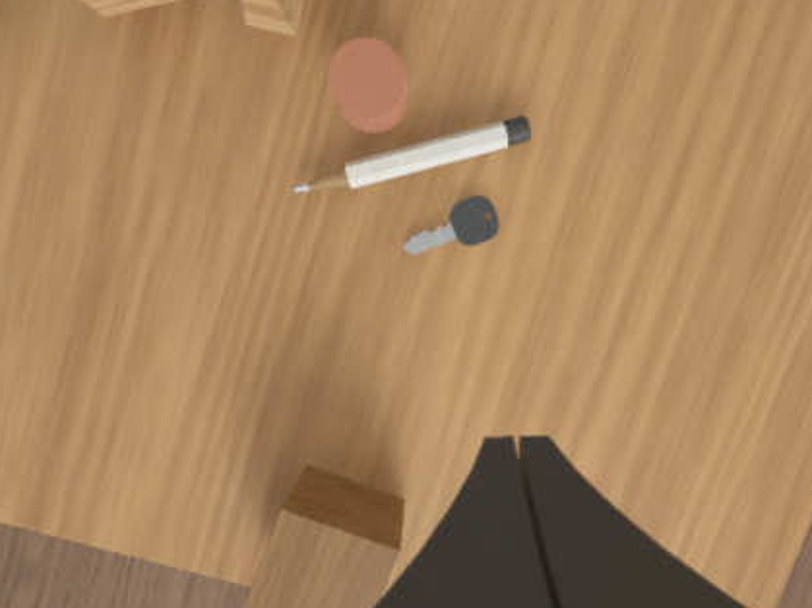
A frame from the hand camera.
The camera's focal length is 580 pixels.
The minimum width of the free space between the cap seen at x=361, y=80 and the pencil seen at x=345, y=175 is 0.4 in.
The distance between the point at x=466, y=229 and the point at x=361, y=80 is 2.9 in.
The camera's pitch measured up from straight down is 5°.
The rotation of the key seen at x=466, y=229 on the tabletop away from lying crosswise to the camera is 21°.
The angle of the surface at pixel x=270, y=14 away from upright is 0°.
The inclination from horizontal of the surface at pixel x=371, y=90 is 0°.
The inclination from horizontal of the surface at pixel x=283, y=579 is 0°.
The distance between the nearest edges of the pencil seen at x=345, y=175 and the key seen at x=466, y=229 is 0.6 in.
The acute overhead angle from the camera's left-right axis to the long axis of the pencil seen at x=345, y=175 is 15°.
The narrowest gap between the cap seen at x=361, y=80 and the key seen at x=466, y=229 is 1.7 in.
